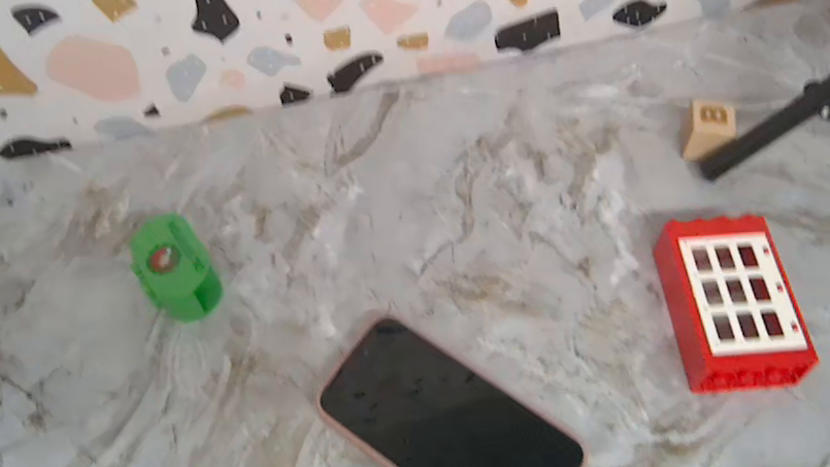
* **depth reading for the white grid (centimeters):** 41.0
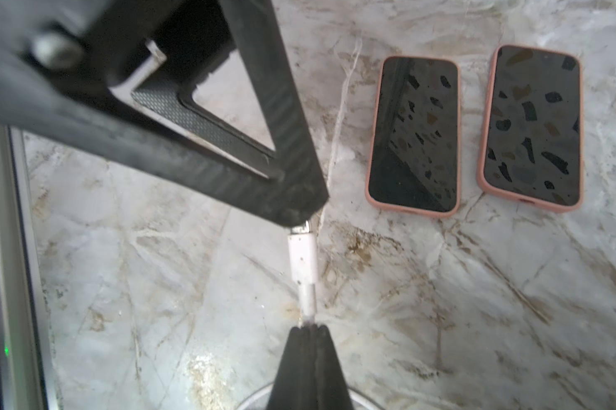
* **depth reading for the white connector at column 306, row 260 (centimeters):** 9.3
